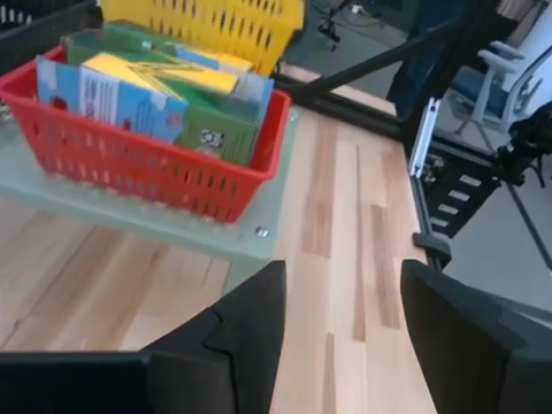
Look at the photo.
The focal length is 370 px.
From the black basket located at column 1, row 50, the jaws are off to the right as seen in the photo.
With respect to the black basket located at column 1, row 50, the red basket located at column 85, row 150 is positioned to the right in the frame.
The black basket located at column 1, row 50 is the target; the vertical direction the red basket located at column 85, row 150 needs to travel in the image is up.
